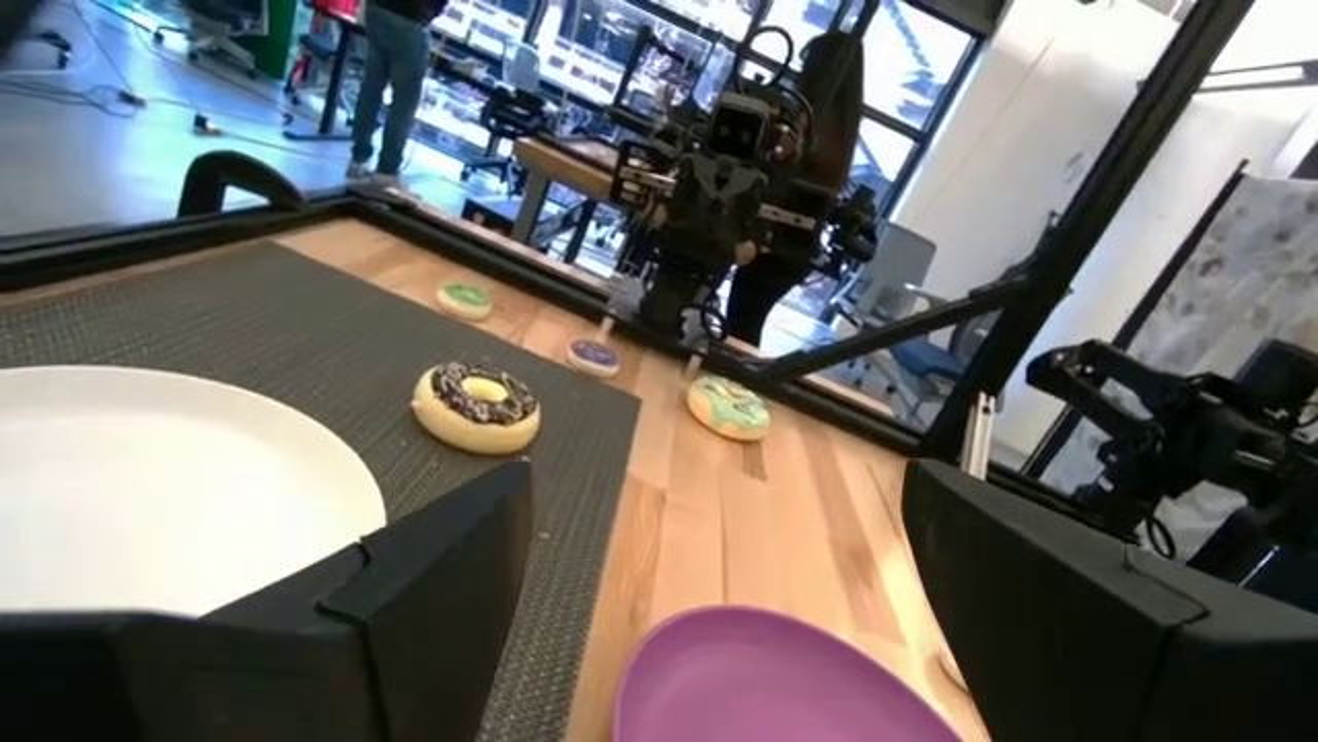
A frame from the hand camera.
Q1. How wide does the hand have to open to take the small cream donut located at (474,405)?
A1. about 78 mm

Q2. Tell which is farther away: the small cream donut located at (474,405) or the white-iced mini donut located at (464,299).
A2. the white-iced mini donut

